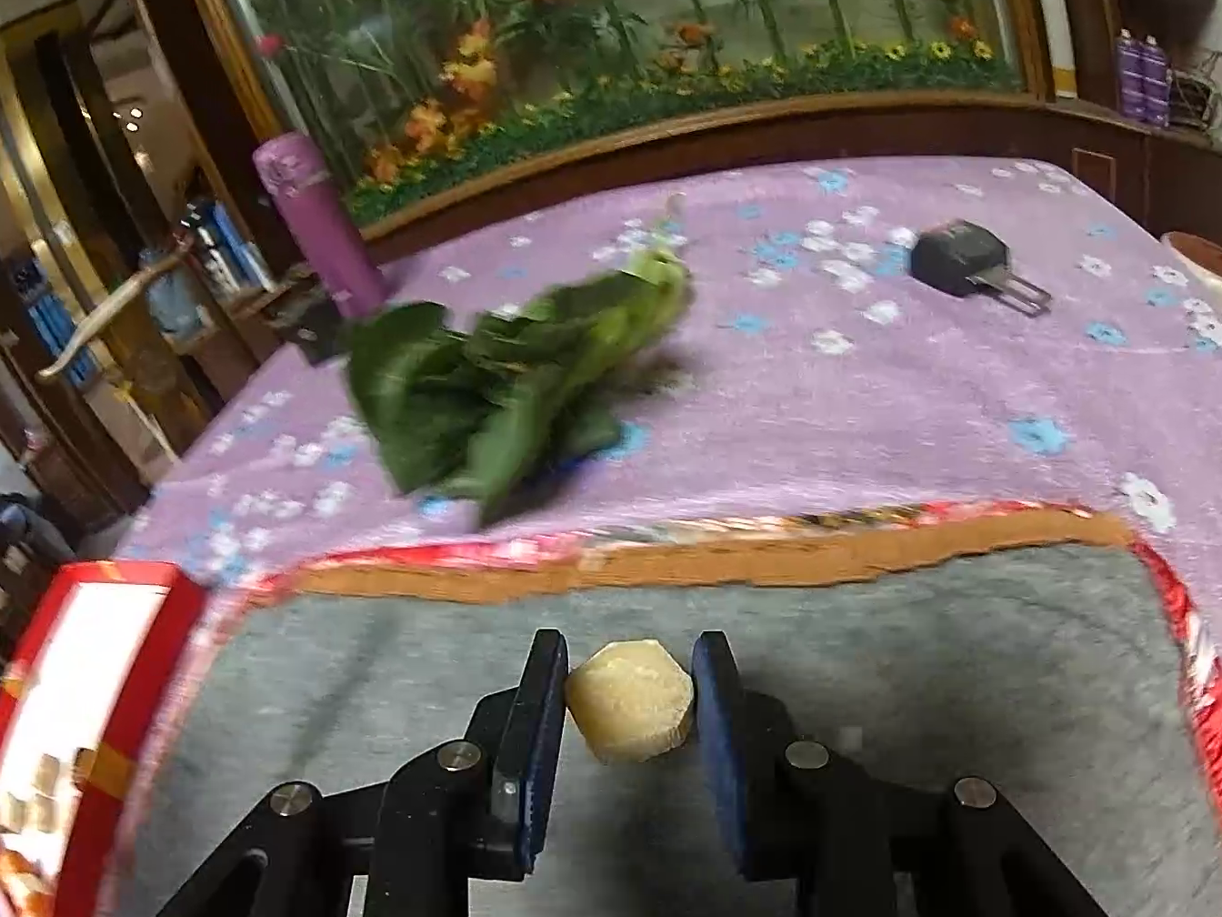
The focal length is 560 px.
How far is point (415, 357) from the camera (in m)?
0.22
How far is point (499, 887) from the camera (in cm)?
12.3
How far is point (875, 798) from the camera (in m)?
0.07
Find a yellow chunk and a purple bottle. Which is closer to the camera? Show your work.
Yellow chunk: pixel (632, 700), depth ≈ 11.1 cm
Purple bottle: pixel (288, 162), depth ≈ 40.5 cm
Depths: 11.1 < 40.5
Closer to the camera: yellow chunk
